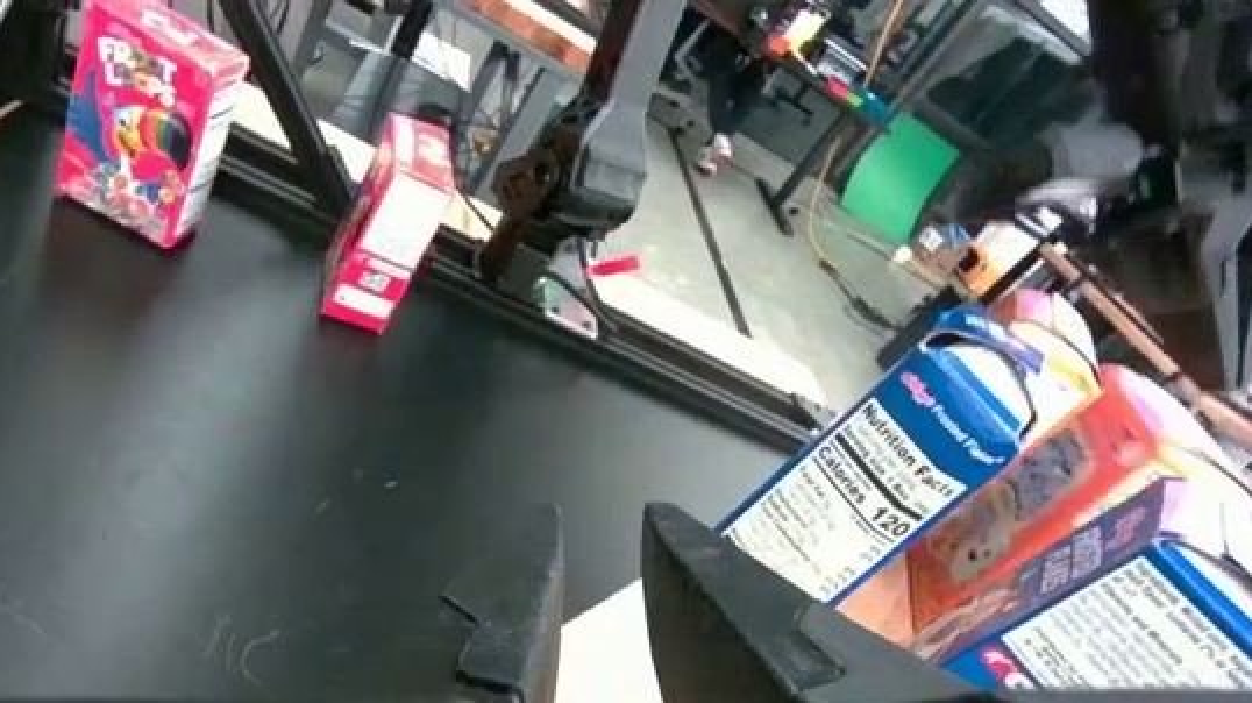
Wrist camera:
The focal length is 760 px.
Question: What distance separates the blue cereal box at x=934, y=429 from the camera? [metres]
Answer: Maybe 0.195 metres.

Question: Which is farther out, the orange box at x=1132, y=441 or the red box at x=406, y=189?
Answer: the red box

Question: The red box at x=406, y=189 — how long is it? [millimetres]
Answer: Approximately 137 millimetres.

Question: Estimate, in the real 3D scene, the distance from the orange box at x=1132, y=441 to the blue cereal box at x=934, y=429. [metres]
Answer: About 0.148 metres apart.

